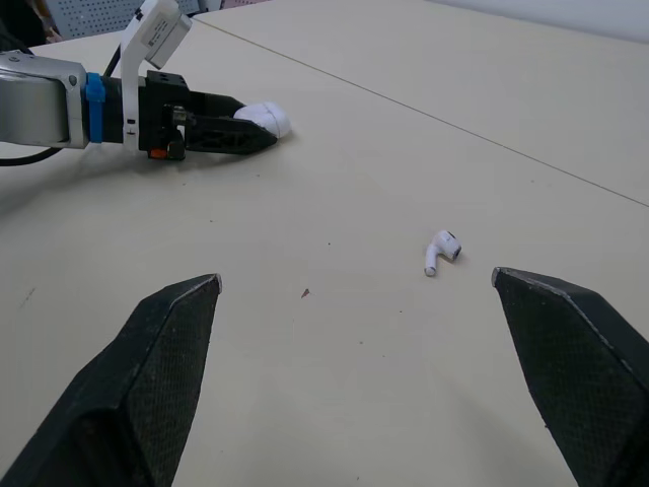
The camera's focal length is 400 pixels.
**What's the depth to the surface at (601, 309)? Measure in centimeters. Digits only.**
7.0

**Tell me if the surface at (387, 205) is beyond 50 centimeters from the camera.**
no

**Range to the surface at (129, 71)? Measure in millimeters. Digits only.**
267

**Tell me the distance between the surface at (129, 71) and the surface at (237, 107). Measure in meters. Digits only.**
0.091

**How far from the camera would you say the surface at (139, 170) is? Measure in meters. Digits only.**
0.304

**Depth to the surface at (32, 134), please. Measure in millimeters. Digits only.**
261

